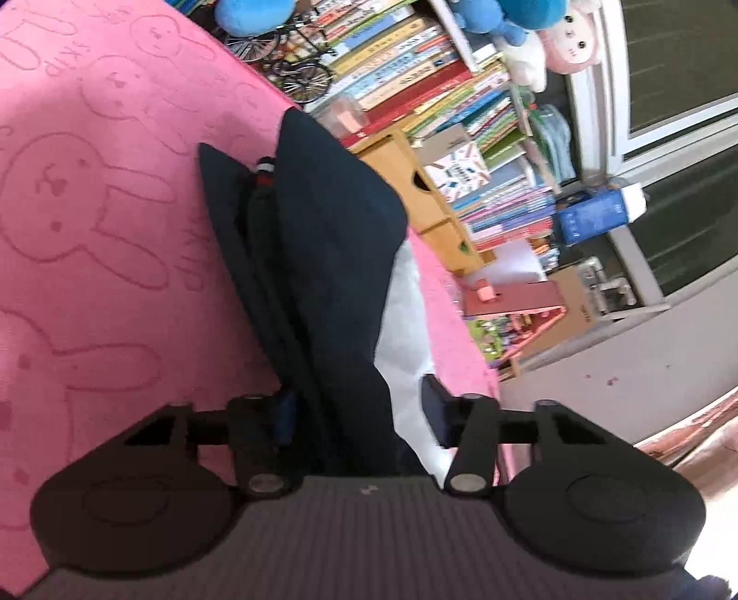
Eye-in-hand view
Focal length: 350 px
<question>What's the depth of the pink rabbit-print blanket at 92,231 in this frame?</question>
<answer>116 millimetres</answer>
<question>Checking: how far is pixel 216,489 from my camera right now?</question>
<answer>53 millimetres</answer>
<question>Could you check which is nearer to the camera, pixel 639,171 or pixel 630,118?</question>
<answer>pixel 630,118</answer>
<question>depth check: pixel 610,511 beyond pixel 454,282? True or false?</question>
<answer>false</answer>
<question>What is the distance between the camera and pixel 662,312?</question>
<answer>679 millimetres</answer>
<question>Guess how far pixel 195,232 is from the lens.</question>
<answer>176 millimetres</answer>
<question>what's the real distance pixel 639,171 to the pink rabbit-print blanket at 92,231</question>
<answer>1253 millimetres</answer>
